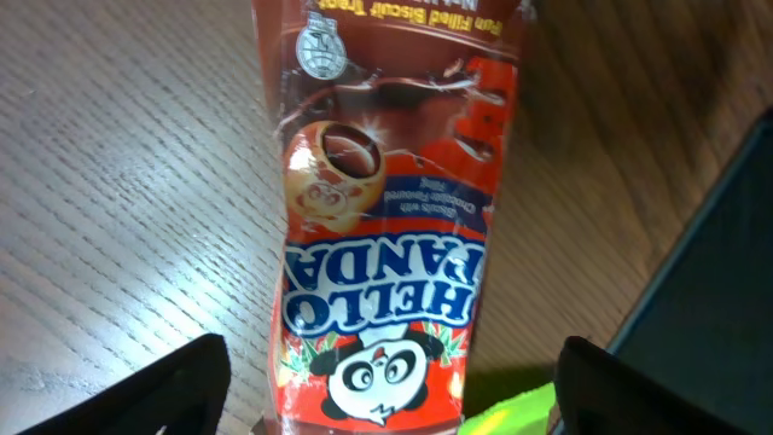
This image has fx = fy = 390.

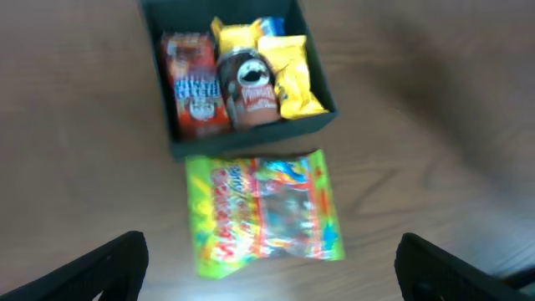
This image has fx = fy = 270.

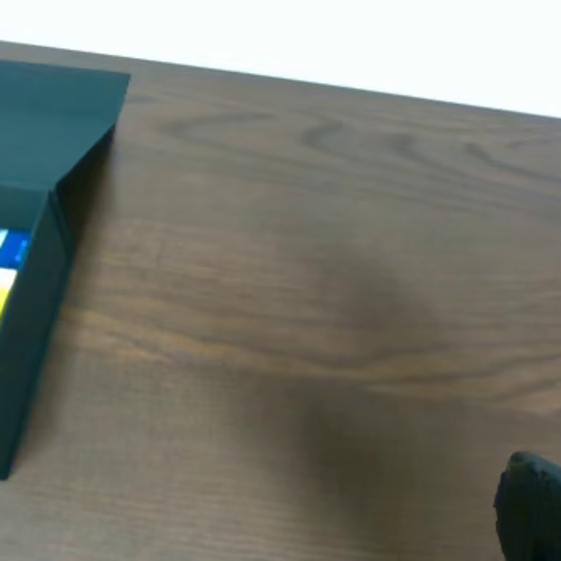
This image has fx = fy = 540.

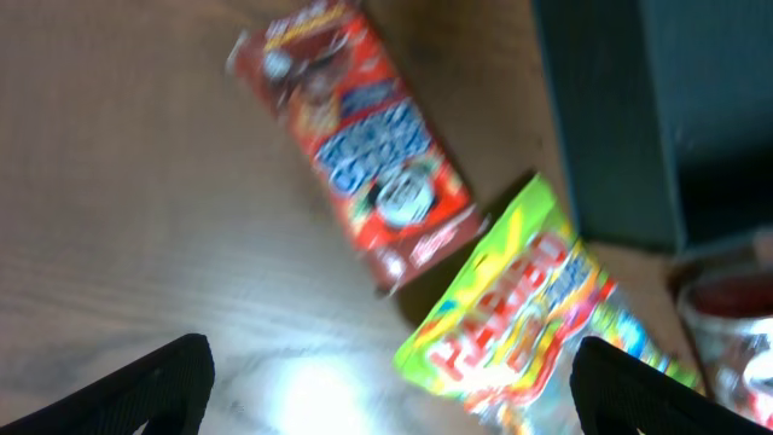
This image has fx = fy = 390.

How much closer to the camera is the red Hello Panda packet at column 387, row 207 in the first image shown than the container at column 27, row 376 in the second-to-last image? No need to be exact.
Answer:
272 mm
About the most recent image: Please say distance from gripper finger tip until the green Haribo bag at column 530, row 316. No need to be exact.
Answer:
164 mm
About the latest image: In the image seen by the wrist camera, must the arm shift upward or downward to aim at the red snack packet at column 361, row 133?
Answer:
up
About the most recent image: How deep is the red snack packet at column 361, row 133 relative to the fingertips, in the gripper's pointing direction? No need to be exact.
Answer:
120 mm
